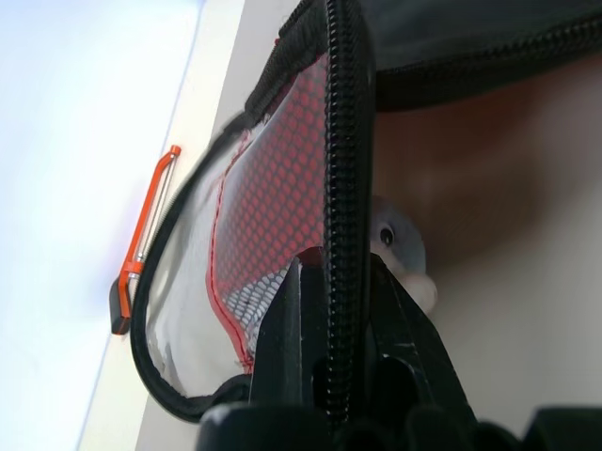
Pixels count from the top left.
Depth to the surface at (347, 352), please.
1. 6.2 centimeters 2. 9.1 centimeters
1. 6.2 centimeters
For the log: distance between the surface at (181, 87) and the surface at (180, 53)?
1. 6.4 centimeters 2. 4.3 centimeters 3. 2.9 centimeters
1. 6.4 centimeters
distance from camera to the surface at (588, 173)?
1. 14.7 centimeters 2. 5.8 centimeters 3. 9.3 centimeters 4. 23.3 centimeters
1. 14.7 centimeters
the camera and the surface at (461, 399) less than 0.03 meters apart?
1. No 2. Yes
1. No
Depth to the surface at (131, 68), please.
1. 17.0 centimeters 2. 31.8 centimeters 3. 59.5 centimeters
3. 59.5 centimeters
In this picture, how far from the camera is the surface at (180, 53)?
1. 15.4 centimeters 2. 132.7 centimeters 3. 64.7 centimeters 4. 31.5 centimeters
3. 64.7 centimeters
